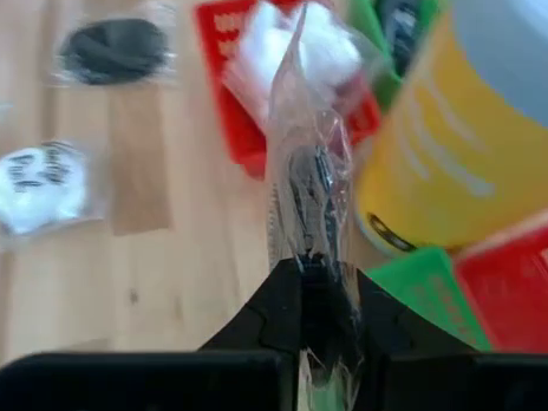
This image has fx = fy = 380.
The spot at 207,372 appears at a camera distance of 4 centimetres.
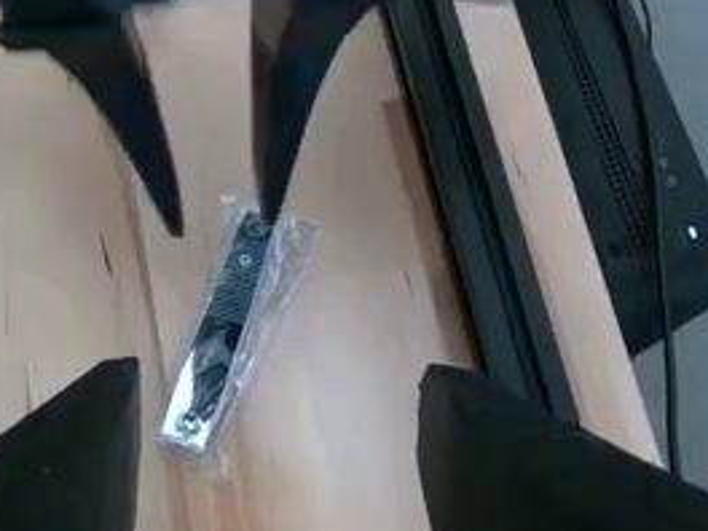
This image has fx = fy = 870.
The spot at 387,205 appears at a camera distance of 29 centimetres.
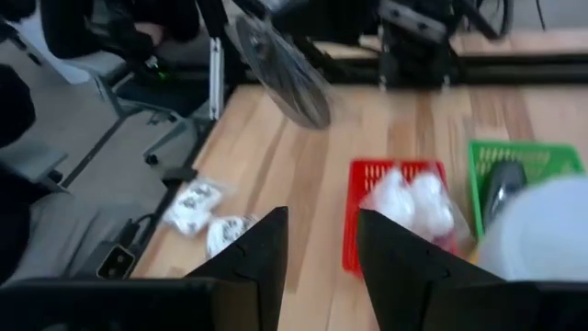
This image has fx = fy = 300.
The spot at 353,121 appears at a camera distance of 52 centimetres.
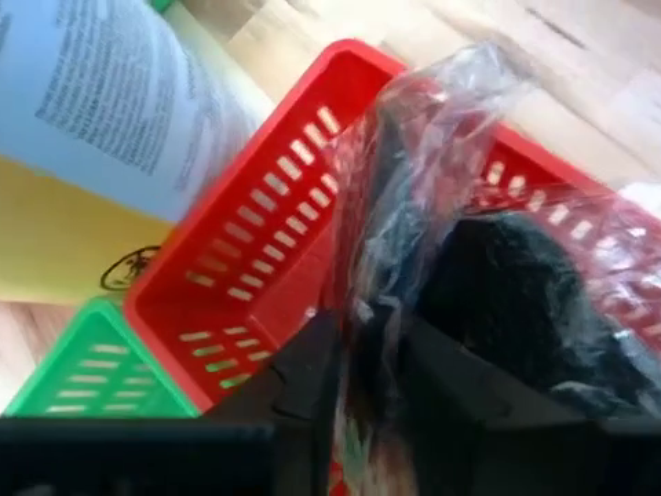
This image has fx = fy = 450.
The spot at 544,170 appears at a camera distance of 12 centimetres.
